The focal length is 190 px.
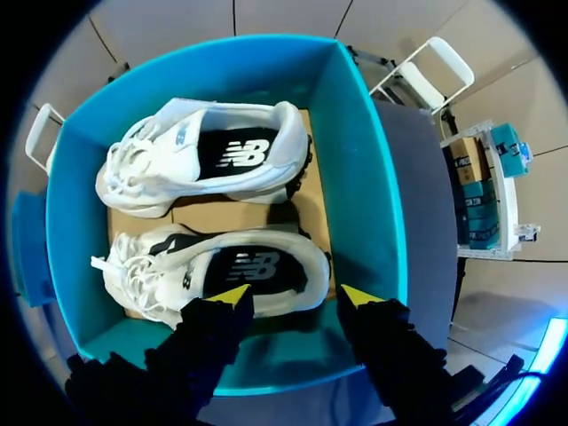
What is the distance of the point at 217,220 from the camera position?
0.224 meters

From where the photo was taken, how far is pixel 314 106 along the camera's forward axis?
0.722 ft

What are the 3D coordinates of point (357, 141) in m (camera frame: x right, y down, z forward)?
(0.052, -0.066, 0.145)

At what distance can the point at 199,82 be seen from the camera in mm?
145

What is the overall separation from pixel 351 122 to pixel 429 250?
0.937ft

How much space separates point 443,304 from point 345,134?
416 millimetres

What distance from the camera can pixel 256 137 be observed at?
187 mm

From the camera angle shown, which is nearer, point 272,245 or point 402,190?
point 272,245

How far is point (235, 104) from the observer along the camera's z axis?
0.146m

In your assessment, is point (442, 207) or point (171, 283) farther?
point (442, 207)

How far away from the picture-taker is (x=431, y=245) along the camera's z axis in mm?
287

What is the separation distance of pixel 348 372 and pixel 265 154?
8.57 inches

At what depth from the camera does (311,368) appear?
0.365 feet

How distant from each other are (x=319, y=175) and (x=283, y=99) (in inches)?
4.69

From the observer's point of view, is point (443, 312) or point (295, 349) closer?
point (295, 349)

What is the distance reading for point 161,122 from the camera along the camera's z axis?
125 millimetres

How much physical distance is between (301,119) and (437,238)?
342mm

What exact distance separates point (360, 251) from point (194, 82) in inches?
10.01

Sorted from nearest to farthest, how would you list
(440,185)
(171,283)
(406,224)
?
(171,283), (406,224), (440,185)

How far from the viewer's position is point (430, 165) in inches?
11.92

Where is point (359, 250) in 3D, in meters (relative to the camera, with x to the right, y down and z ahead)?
(0.061, 0.031, 0.172)

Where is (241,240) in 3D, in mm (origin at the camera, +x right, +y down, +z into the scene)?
(-43, 18, 143)

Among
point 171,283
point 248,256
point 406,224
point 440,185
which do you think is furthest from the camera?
point 440,185
